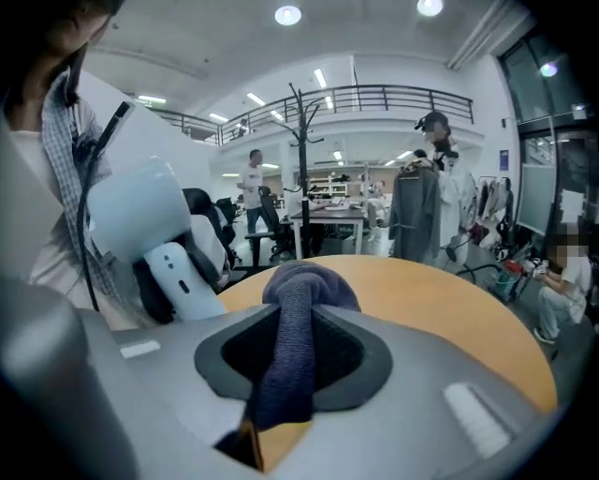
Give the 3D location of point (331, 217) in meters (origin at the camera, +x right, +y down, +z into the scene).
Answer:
(0.305, -0.179, 1.311)

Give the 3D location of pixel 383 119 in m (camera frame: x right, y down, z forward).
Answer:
(1.597, -2.220, 2.005)

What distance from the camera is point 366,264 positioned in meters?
0.506

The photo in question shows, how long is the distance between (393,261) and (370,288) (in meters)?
0.204

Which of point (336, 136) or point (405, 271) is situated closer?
point (405, 271)

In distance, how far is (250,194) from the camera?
220.4 centimetres

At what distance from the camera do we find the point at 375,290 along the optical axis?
377 mm

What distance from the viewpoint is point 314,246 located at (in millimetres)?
1746

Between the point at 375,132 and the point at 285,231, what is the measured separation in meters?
2.641

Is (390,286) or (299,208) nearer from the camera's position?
(390,286)

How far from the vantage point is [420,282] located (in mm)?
361

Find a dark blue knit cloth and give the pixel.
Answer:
[292, 328]

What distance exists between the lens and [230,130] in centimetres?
322.3

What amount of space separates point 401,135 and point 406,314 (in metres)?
3.479

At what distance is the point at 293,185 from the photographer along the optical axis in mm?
3087

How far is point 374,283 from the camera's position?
0.404m

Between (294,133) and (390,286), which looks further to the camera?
(294,133)

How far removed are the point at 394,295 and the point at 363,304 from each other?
0.100m
